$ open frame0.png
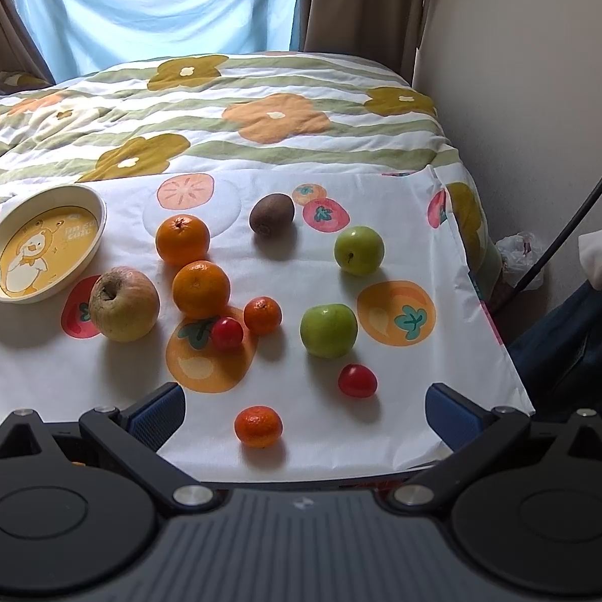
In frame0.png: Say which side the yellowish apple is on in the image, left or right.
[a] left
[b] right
a
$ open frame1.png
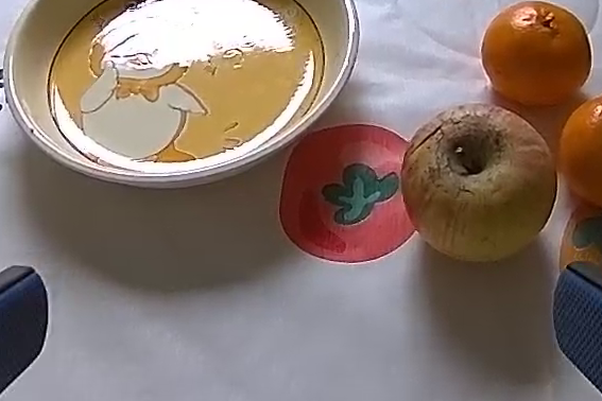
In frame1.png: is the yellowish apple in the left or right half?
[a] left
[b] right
b
